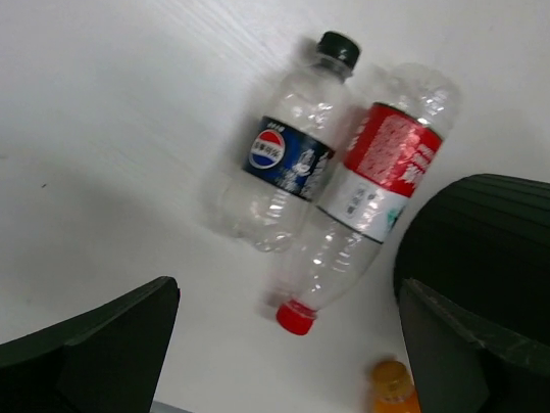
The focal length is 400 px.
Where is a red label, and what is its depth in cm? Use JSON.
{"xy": [391, 151], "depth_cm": 28.3}
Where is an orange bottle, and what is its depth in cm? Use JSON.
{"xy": [397, 412], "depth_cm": 41.3}
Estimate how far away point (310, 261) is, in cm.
31.6
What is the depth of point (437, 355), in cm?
10.7
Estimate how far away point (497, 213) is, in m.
0.309
